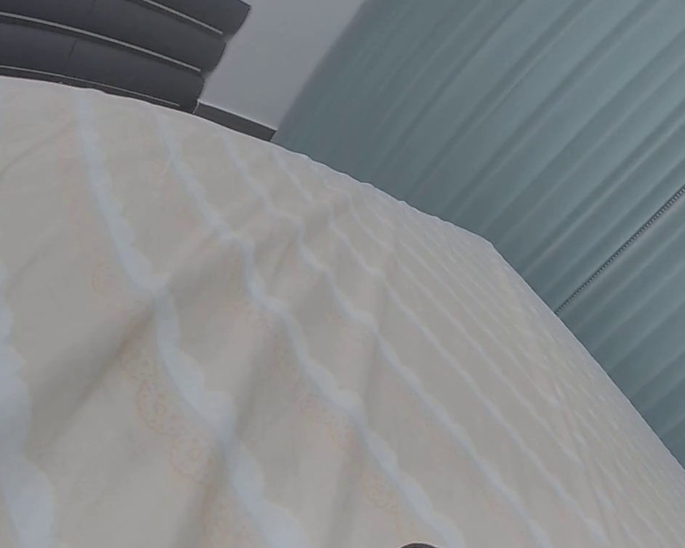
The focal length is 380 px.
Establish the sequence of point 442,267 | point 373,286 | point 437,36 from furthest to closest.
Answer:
point 437,36 → point 442,267 → point 373,286

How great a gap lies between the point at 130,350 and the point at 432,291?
0.34 metres

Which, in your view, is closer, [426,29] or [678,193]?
[678,193]

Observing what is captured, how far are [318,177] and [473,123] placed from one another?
1103 millimetres

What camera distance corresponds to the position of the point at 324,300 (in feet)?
0.91

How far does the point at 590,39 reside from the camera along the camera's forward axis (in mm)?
1114

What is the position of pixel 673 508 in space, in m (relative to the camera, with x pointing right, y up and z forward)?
(0.517, -0.353, 0.369)

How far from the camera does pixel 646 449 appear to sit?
20.03 inches

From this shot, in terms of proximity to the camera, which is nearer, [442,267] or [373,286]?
[373,286]

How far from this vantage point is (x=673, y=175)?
0.94 metres

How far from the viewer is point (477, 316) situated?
454mm

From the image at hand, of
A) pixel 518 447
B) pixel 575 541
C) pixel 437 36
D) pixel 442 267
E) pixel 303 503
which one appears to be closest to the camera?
pixel 303 503

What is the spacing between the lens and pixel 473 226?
1.36 meters

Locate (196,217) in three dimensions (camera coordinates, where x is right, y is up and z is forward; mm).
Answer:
(-100, 41, 269)

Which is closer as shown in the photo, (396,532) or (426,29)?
(396,532)

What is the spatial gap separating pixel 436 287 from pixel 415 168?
3.863 feet

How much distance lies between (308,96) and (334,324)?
75.40 inches

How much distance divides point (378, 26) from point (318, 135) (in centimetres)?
57.8

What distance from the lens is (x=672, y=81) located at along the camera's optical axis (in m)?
0.94

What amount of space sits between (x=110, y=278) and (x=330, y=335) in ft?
0.43

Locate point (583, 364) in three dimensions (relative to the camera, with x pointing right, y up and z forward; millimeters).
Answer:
(509, -175, 682)

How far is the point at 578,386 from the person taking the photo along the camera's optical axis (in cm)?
52.3

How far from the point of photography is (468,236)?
3.094 feet
